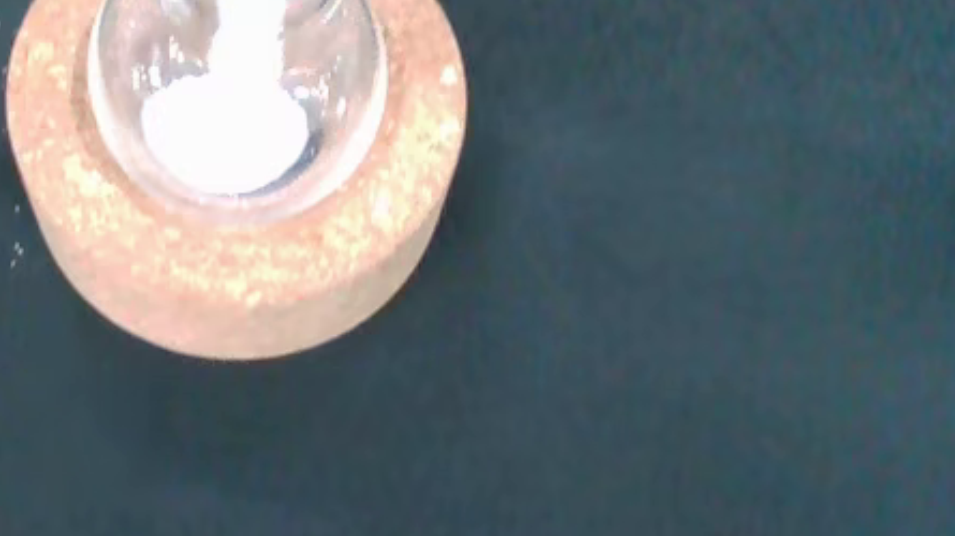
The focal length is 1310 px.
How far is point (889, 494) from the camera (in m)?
0.236
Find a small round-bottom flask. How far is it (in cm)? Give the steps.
Position in the image: (239, 67)
Opposite edges: (97, 21), (374, 21)
Apparent size = 374 − 97 = 277 px
Real size ≈ 4.5 cm
Depth = focal length × real size / apparent size = 1310 × 4.5 / 277 = 21.3 cm
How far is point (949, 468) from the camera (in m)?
0.238
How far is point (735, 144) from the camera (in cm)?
25.7
